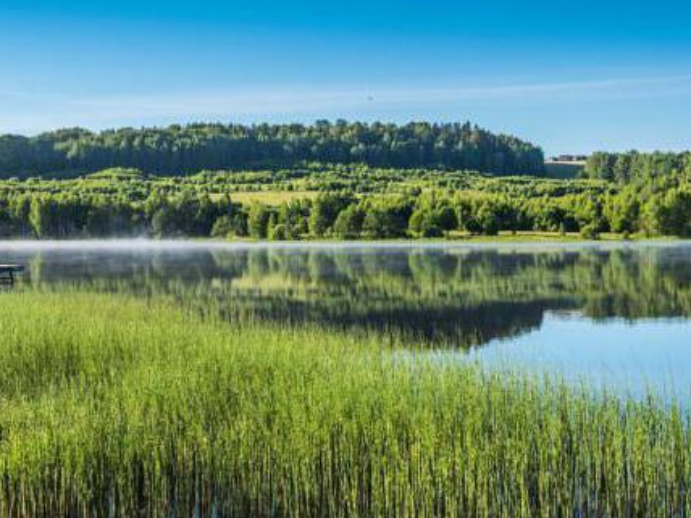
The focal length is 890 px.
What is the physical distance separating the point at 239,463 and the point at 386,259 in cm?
6407

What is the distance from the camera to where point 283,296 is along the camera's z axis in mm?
36448

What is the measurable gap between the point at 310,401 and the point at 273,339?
571 centimetres

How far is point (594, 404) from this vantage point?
11.3 metres

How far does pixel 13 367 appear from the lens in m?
14.1

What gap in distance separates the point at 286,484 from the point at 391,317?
20.4m

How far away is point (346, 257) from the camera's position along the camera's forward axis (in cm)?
7713

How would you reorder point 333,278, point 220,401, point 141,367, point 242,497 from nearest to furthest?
point 242,497 < point 220,401 < point 141,367 < point 333,278

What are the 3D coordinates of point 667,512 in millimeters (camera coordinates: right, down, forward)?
(3074, 2435, 8742)

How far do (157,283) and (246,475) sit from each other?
112 ft

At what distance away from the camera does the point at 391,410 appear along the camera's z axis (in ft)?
33.8

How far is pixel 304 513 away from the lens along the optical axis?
8.46 m

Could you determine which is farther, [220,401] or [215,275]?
[215,275]

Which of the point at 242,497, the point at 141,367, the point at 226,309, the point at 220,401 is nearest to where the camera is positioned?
the point at 242,497

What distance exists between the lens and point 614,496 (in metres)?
8.94

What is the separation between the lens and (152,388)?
11.3 metres

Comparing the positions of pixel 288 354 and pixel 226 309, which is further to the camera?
pixel 226 309

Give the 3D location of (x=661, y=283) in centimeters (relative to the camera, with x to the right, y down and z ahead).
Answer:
(1539, 122, 4497)

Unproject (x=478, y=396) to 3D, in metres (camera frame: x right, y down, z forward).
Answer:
(1.64, 1.71, 11.17)

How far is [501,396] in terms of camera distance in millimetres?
11489

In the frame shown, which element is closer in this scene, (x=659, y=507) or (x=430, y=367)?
(x=659, y=507)

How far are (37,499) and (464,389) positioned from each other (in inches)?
219

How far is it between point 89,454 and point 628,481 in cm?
546
